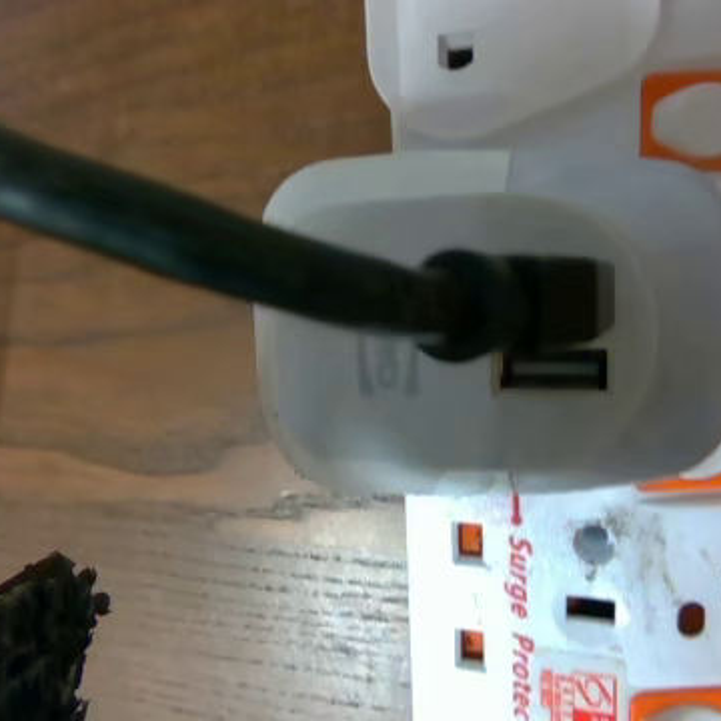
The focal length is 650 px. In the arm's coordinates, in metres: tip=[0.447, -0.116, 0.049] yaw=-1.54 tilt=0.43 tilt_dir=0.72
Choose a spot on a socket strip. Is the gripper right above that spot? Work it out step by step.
Socket strip: at (575, 627)
Where the gripper would land: (433, 520)
Offset right in the picture ≈ 0.027 m
Offset up in the picture ≈ -0.018 m
Picture right, in the arm's axes = (cos(yaw), sin(yaw)) = (cos(-1.54), sin(-1.54)) = (0.031, -1.000)
Picture up, in the arm's axes = (-sin(yaw), cos(yaw)) = (1.000, 0.031)
Move = offset right × picture right + offset up × picture up = 0.027 × (0.031, -1.000) + (-0.018) × (1.000, 0.031) = (-0.017, -0.028) m
New position = tip + move = (0.447, -0.116) + (-0.017, -0.028) = (0.430, -0.144) m
Distance to move = √((-0.017)² + (-0.028)²) = 0.033 m
Lined up (within 0.02 m)? 0.033 ≥ 0.02, so no
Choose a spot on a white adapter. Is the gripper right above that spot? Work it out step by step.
White adapter: at (393, 421)
Where the gripper would land: (433, 520)
Offset right in the picture ≈ 0.002 m
Offset up in the picture ≈ 0.026 m
Picture right, in the arm's axes = (cos(yaw), sin(yaw)) = (cos(-1.54), sin(-1.54)) = (0.031, -1.000)
Picture up, in the arm's axes = (-sin(yaw), cos(yaw)) = (1.000, 0.031)
Move = offset right × picture right + offset up × picture up = 0.002 × (0.031, -1.000) + 0.026 × (1.000, 0.031) = (0.026, -0.001) m
New position = tip + move = (0.447, -0.116) + (0.026, -0.001) = (0.473, -0.117) m
Distance to move = √(0.026² + (-0.001)²) = 0.026 m
Lined up (within 0.02 m)? 0.026 ≥ 0.02, so no
